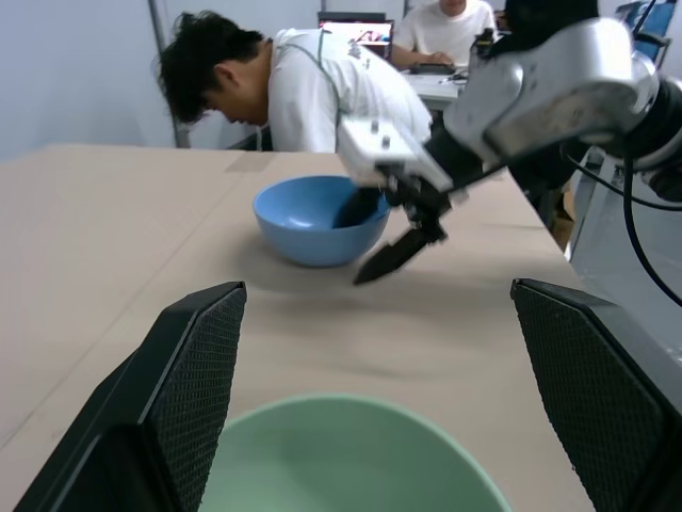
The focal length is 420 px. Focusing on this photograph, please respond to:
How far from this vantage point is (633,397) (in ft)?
0.202

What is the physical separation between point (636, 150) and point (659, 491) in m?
0.315

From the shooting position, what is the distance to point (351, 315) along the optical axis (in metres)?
0.340

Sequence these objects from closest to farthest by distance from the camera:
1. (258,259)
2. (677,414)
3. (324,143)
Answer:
(677,414), (258,259), (324,143)

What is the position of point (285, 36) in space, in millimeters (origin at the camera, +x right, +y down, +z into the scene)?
(-119, -470, 886)

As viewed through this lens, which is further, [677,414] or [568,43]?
[568,43]

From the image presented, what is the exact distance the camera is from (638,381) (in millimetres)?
61

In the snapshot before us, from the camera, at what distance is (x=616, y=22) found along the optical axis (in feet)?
0.787

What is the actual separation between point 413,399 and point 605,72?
0.221m

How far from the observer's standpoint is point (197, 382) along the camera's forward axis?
0.233 ft

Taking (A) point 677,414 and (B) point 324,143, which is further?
(B) point 324,143

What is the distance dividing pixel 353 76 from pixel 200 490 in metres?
0.914

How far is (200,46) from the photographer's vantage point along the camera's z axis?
2.891 ft

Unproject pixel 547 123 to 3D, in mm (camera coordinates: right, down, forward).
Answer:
(127, -83, 257)

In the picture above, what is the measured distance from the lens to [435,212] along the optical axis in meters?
0.314

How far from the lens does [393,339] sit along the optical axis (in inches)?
12.42

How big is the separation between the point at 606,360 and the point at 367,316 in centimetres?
27.4

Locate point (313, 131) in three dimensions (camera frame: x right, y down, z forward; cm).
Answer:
(-5.5, -25.5, 84.9)

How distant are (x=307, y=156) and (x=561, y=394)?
695mm

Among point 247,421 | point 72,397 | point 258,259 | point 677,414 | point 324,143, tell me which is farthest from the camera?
point 324,143

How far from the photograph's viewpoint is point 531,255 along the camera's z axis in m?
0.419

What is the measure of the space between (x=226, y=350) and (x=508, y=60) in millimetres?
255

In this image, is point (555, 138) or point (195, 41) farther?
point (195, 41)
